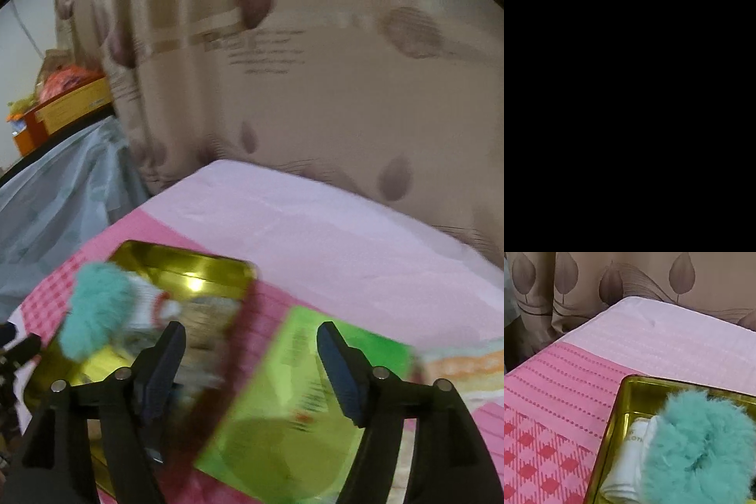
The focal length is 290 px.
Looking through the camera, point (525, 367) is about 34.3 cm away.
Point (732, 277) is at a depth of 45.2 cm.
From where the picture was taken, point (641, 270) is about 53.7 cm away.
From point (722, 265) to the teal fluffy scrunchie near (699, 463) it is 39.6 cm.
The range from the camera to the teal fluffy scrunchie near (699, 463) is 15.4 cm.
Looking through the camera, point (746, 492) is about 14.2 cm away.
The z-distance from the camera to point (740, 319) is 48.9 cm.
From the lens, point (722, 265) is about 44.8 cm away.
